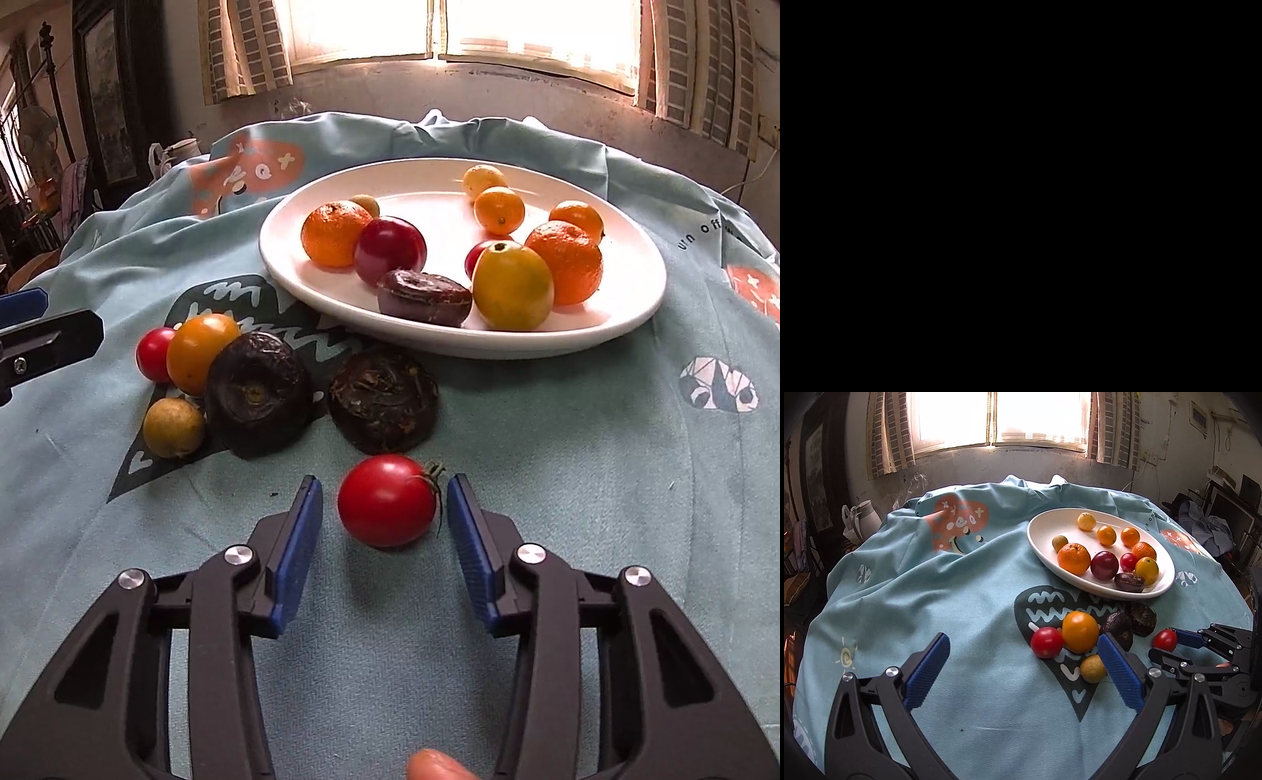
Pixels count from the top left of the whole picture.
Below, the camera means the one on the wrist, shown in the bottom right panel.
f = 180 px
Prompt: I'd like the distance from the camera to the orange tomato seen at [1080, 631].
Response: 15.4 centimetres

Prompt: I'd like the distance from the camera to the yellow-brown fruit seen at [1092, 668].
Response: 13.6 centimetres

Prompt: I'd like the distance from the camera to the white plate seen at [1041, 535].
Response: 29.7 centimetres

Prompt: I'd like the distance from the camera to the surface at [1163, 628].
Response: 17.7 centimetres

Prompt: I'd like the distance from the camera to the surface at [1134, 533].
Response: 28.5 centimetres

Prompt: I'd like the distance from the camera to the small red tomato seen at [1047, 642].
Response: 15.3 centimetres

